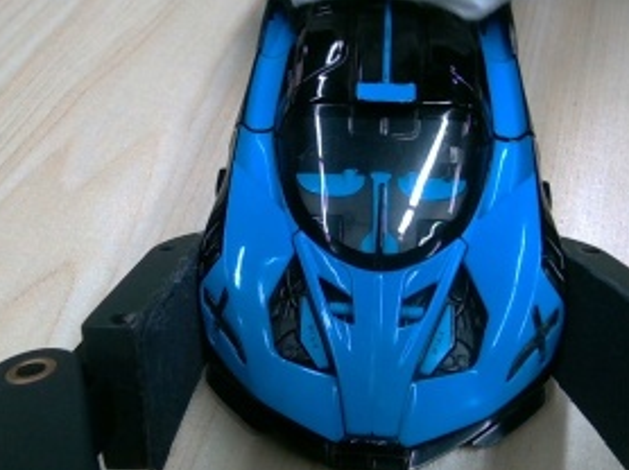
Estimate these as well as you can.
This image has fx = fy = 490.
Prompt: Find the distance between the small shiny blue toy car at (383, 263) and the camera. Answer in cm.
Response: 8.0 centimeters, roughly.

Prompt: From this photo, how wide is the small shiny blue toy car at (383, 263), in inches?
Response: Looks like 2.4 inches.

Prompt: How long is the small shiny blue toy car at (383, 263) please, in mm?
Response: Best guess, 88 millimeters.

